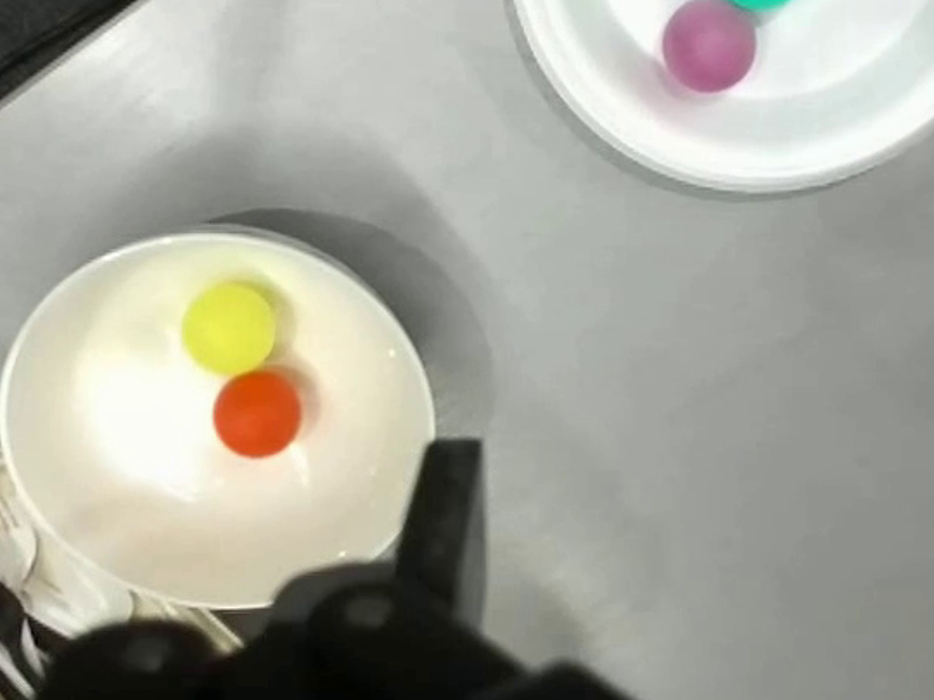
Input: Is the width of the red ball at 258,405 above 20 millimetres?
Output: yes
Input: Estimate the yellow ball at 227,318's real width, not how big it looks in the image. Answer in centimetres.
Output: ~3.9 centimetres
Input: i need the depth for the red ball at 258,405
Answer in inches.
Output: ~22.0 inches
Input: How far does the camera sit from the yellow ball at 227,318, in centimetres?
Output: ~54.2 centimetres
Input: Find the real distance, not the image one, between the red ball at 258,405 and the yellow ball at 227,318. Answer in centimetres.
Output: ~4.3 centimetres
